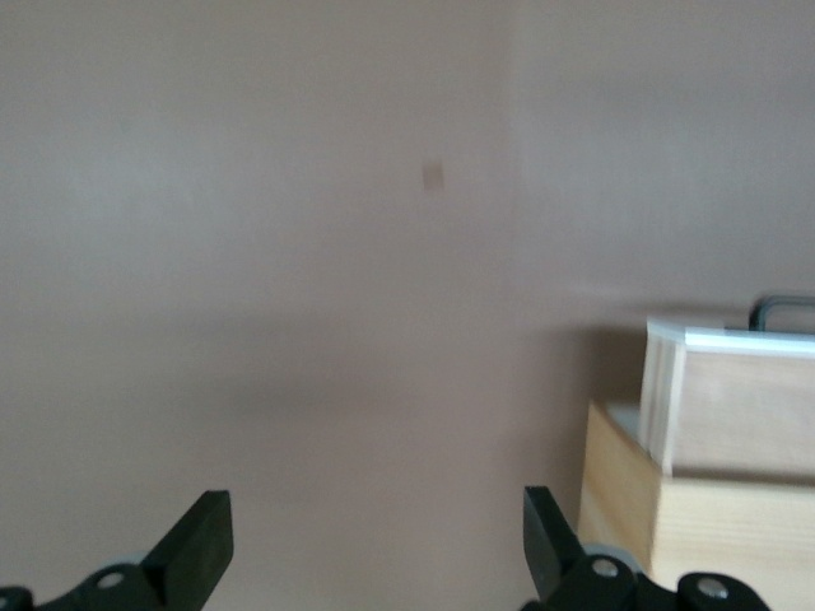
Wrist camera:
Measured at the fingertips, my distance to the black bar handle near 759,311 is 16.5 in.
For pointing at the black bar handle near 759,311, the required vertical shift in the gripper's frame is up.
